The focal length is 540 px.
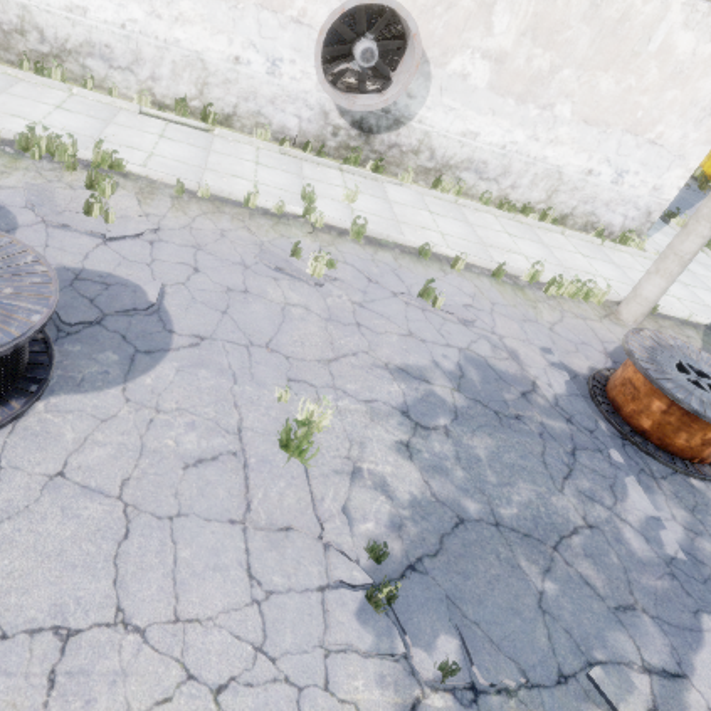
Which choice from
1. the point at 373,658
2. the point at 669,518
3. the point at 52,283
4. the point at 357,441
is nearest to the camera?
the point at 373,658

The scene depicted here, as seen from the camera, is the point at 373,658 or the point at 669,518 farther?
the point at 669,518

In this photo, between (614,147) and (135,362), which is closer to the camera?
(135,362)

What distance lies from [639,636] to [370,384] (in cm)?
344

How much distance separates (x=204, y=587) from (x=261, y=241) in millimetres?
5575

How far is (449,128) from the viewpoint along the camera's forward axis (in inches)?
495

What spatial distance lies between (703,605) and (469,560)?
8.40ft

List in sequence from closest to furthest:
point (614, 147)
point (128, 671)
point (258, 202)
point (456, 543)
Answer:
1. point (128, 671)
2. point (456, 543)
3. point (258, 202)
4. point (614, 147)

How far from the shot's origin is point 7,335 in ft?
13.1

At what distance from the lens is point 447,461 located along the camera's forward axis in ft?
20.2

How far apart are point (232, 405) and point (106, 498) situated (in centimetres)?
160

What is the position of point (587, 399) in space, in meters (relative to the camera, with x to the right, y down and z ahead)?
(3.29, 0.58, 8.27)

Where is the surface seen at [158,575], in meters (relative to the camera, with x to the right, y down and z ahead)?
(-1.48, 1.62, 4.03)

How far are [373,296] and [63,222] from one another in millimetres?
4556

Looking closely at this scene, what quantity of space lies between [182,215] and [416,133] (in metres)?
6.81

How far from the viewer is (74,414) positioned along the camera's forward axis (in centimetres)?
473

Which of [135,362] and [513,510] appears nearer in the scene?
[135,362]

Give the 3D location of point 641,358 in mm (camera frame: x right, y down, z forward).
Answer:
(3811, -4, 7794)

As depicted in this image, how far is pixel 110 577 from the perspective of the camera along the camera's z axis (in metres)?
3.88

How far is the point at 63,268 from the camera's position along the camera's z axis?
6134 millimetres

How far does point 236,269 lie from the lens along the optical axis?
7487mm

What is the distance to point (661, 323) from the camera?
11636mm

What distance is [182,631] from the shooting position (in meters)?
3.83
